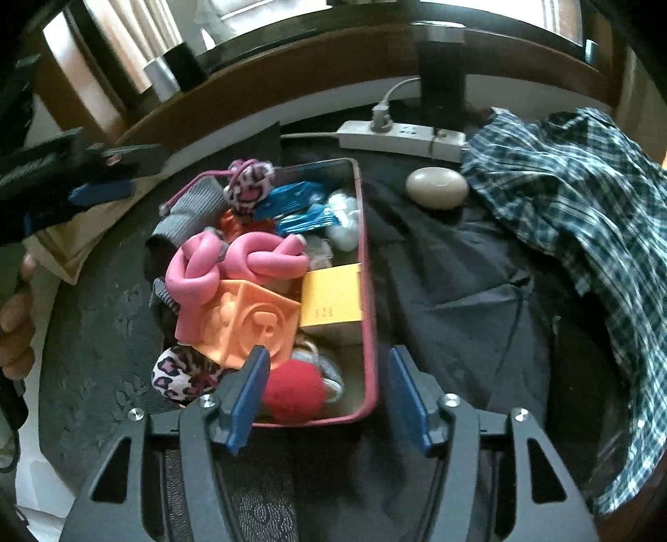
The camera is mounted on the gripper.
Camera distance of the spot at pixel column 513, row 362, in inches? Number only.
=> 6.5
Let me check the distance from the spot at pixel column 513, row 362 to the spot at pixel column 377, row 97. Measure in inches. Number only.
=> 20.1
I want to know how far the spot at pixel column 377, row 97 is from the camera. Measure in inches. Number only.
=> 16.2
How far back from the lens is the spot at pixel column 350, row 318, in inches? Number only.
=> 6.4
Would you say the spot at pixel column 402, row 397 is behind the spot at pixel column 167, row 174, depth-wise, from the camera's view? True or false?
=> false
Report the depth value at the spot at pixel column 359, row 267. Measure in inches. Number only.
=> 7.1
Is the camera more than 13 inches away from the spot at pixel column 504, row 395? True or false?
=> false
